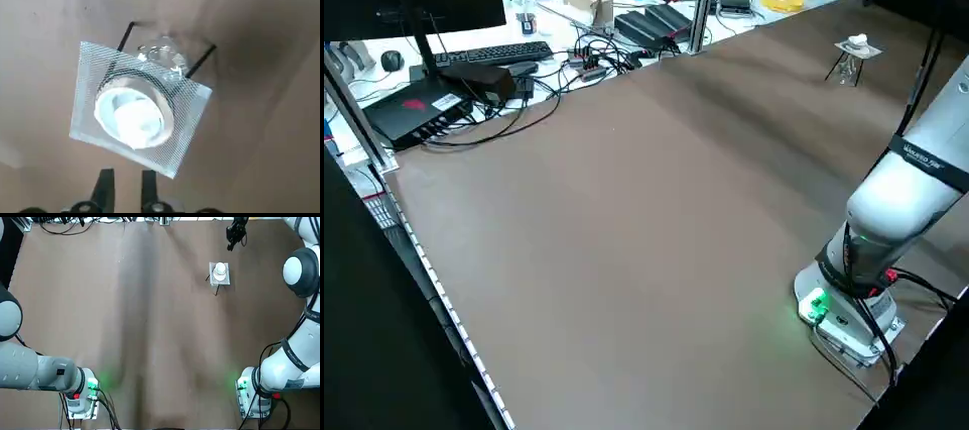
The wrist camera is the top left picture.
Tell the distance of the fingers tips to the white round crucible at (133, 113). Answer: Around 0.128 meters.
